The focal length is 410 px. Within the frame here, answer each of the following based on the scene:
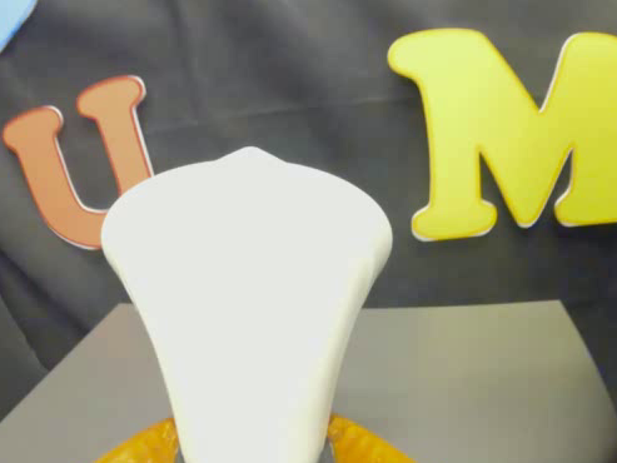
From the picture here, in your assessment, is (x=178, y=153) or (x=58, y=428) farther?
(x=178, y=153)

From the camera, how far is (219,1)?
1.586 feet

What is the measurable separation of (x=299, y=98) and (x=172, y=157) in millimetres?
219

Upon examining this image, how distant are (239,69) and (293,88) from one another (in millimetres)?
81

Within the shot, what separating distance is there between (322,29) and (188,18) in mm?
191

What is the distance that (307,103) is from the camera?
540 millimetres

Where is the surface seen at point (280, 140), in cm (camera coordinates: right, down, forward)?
(-3.7, -14.8, 57.0)

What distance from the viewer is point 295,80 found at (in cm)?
52.6

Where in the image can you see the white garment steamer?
(248, 323)

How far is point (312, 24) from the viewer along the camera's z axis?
0.491m

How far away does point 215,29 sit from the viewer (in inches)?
19.73

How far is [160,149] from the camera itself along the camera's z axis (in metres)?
0.593

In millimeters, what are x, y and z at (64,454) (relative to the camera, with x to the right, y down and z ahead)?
(-277, 295, 344)

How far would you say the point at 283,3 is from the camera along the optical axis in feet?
1.572

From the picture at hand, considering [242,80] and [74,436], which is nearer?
[74,436]

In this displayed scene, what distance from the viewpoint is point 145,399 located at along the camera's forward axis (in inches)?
17.63

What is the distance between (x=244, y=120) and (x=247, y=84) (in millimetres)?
60
